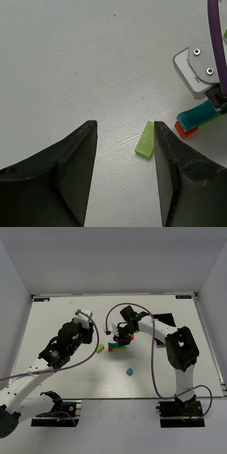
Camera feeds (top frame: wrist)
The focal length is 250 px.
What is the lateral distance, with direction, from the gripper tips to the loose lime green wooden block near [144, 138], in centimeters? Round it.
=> Best guess: 2 centimeters right.
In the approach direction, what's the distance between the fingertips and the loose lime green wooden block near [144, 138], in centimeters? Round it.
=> Looks like 11 centimeters.
